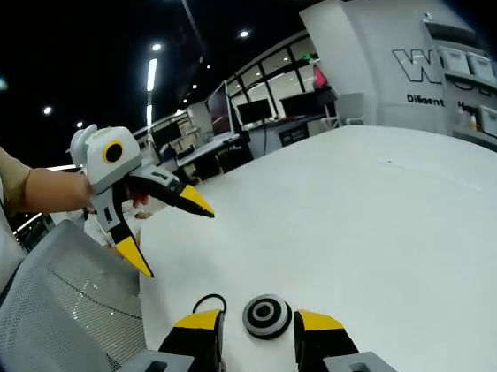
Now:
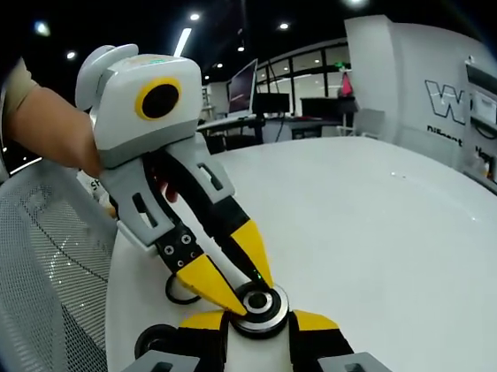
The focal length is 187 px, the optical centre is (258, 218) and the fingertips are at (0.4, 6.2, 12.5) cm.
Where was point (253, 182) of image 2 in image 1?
[249, 200]
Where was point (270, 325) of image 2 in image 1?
[276, 328]
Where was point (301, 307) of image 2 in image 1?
[306, 308]
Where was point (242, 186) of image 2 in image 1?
[240, 207]
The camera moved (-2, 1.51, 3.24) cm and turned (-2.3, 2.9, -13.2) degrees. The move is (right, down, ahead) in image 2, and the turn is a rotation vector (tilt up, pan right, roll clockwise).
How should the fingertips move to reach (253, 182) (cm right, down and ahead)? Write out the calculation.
Same point in image 1: (249, 200)
Lens distortion: small
With the camera's turn undone = (249, 200) rotated by (2.3, -2.9, 13.2) degrees = (245, 190)
Disparity in x = 245 - 253 = -8 px, too small to triangulate
Depth by eye ≈ 34.2 cm
Right of the camera = (x - centre x) × depth / focal length = (253 - 258) × 34.2 / 187 = -0.9 cm
Down from the camera = (y - centre y) × depth / focal length = (182 - 218) × 34.2 / 187 = -6.6 cm
From the fingertips = (right, down, depth) - fingertips = (-0.9, -6.6, 34.2) - (0.4, 6.2, 12.5) = (-1.3, -12.8, 21.7) cm
Would closing now pinch that exact spot? no
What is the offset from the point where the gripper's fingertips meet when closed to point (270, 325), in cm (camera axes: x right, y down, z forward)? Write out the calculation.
Same point in image 1: (276, 328)
Lens distortion: too large to triangulate
Depth by eye ≈ 10.6 cm
Right of the camera ≈ 0.8 cm
Down from the camera ≈ 6.9 cm
From the fingertips = (right, down, depth) - fingertips = (0.8, 6.9, 10.6) - (0.4, 6.2, 12.5) = (0.4, 0.7, -1.9) cm
Would closing now pinch that exact spot? yes
